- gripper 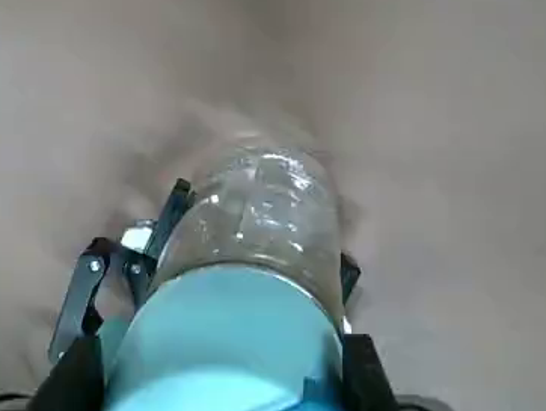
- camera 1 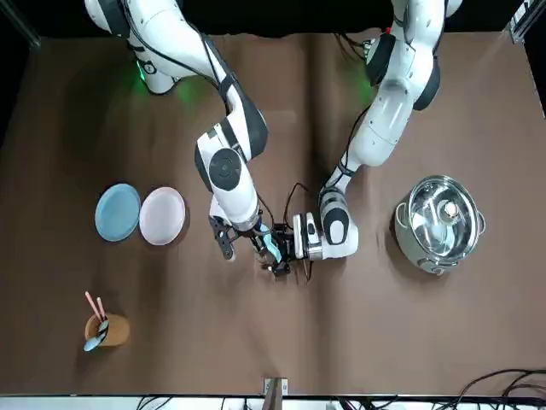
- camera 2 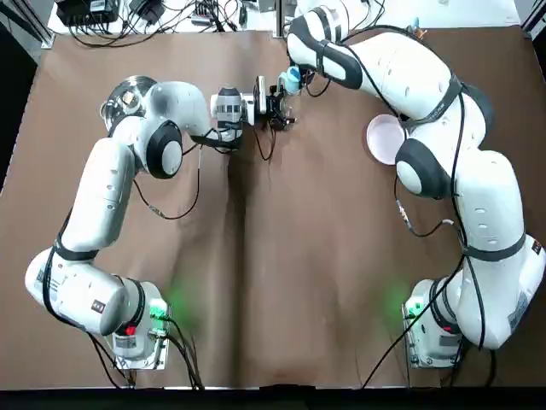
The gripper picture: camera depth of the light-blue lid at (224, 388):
4.9 in
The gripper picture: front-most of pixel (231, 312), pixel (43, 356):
pixel (231, 312)
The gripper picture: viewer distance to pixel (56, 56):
12.2 in
